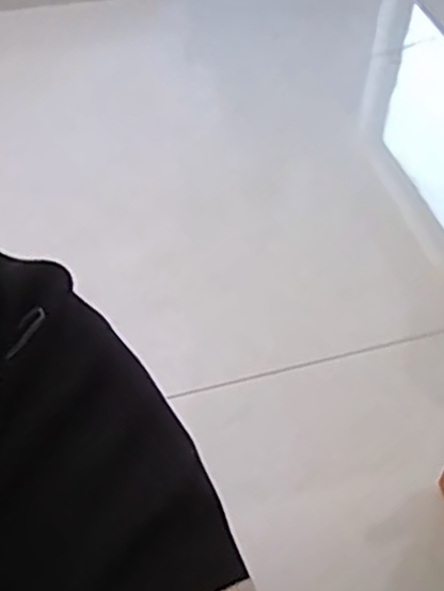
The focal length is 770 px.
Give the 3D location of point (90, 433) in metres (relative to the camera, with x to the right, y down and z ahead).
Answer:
(-0.043, 0.045, 0.253)

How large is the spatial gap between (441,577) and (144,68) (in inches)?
42.64

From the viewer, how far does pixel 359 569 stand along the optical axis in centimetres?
67.4

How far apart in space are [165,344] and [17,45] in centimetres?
75.0

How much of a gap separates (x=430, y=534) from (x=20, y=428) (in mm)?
550

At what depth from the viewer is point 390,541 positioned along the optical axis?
68.8 cm

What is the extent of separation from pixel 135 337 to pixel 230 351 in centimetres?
10.8

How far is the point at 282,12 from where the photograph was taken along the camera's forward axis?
1.448m

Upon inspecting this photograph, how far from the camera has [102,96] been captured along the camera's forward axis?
1.487 m

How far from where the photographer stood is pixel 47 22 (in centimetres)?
135.7

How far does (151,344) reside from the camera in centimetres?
86.9

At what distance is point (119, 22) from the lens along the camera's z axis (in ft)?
4.535

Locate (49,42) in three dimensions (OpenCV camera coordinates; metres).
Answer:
(-0.298, -0.437, 1.384)

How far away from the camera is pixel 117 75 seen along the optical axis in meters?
1.459

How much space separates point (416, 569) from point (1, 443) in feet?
1.778

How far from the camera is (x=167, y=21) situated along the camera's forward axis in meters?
1.403

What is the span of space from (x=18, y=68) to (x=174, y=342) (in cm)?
76.6

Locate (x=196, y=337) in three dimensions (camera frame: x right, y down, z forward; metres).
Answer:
(-0.028, 0.049, 0.878)
